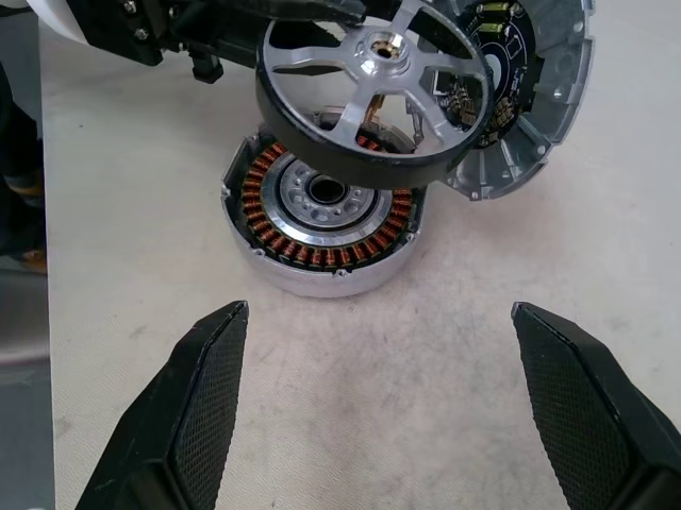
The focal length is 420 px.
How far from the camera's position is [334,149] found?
0.118 m

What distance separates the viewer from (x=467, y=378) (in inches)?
6.88

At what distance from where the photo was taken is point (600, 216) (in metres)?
0.218

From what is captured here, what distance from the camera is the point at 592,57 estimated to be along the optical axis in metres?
0.117

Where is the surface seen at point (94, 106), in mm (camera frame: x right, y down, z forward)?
(-138, -81, 237)

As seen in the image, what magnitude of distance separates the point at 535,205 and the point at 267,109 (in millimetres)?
158

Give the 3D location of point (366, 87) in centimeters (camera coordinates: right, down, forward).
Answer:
(0.9, -4.9, 12.7)

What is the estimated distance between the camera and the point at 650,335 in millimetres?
188

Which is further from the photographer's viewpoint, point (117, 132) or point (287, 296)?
point (117, 132)

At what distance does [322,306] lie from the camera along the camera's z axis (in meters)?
0.187

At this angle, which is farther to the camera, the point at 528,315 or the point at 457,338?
the point at 457,338

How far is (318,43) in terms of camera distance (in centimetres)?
13.4

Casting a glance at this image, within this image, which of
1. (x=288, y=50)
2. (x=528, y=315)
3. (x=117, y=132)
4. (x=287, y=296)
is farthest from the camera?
(x=117, y=132)

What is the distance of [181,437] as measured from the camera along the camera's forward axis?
62 millimetres

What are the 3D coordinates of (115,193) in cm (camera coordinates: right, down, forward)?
(-11.1, -2.8, 20.9)

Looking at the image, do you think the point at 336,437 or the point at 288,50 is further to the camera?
the point at 336,437

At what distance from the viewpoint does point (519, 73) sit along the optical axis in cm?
14.2

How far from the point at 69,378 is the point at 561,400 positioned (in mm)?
174

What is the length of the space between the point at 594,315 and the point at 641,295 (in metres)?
0.028

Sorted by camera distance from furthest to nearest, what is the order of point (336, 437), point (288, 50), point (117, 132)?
1. point (117, 132)
2. point (336, 437)
3. point (288, 50)

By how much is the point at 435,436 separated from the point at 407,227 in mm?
87

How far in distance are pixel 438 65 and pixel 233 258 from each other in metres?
0.119

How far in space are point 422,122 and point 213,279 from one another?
11.3 cm
